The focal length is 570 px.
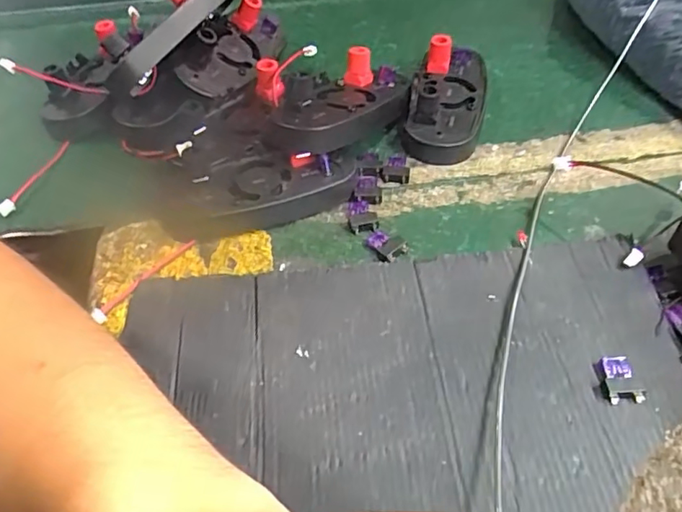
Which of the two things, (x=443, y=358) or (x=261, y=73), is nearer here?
(x=443, y=358)

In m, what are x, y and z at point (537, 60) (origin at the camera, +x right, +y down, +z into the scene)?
(0.148, -0.148, 0.428)

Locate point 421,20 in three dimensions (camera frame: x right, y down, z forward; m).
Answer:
(0.071, -0.207, 0.498)

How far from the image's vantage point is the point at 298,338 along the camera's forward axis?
0.271 metres

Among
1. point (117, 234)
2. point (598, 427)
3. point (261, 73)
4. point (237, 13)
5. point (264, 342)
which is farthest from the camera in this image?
point (237, 13)

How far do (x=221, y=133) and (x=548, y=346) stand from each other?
229mm

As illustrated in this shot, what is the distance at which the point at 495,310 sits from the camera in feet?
0.906

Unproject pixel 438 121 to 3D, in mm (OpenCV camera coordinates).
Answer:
(61, -84, 353)

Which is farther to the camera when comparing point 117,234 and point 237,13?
point 237,13

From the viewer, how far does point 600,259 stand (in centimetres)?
29.1

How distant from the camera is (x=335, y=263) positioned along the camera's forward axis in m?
0.305

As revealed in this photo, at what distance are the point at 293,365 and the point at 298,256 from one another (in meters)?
0.069

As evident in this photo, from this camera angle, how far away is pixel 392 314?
0.278 metres

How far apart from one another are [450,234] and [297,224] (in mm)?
86

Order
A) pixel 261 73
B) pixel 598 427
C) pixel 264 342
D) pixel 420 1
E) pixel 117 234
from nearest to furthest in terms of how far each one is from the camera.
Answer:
pixel 598 427, pixel 264 342, pixel 117 234, pixel 261 73, pixel 420 1

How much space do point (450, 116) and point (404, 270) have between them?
0.398 ft

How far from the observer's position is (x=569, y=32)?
0.447m

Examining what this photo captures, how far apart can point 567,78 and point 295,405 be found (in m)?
0.313

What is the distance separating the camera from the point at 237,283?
29.5cm

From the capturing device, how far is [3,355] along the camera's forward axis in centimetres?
20.7

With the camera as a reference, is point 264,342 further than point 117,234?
No

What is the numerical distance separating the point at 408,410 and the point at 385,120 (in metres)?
0.191

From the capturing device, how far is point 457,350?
0.264 m
